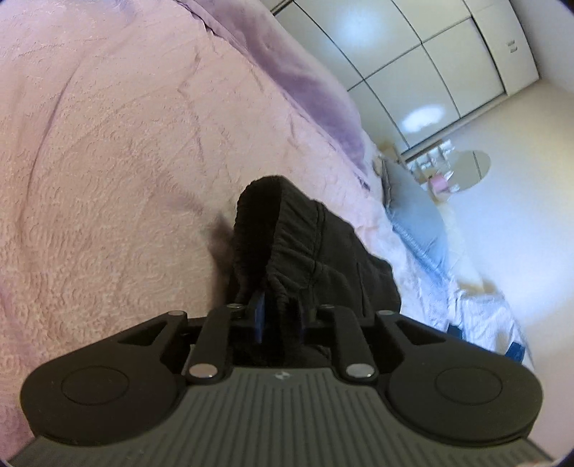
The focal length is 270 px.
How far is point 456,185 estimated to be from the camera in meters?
1.669

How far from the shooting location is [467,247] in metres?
1.377

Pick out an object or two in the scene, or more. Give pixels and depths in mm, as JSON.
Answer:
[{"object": "pink bedspread", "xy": [108, 180], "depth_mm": 139}]

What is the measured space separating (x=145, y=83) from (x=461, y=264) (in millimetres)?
1481

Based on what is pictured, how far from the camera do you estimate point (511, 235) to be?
3.914ft

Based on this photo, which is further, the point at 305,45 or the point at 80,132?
the point at 305,45

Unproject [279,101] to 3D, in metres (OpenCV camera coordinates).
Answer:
(-0.009, -0.267, 0.509)

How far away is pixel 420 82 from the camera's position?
172.3cm

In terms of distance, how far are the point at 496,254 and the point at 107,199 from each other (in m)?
1.737

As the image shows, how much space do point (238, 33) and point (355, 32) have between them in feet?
5.238

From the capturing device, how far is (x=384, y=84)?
1.781 m

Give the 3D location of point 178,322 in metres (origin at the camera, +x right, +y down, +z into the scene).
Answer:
(-0.035, 0.030, 0.081)

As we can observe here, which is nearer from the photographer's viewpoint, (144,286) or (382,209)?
(144,286)

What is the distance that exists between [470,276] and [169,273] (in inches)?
56.16

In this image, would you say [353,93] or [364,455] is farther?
[353,93]

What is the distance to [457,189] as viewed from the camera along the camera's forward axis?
1.646 metres

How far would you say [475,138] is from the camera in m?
1.737

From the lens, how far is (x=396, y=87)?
1788 mm
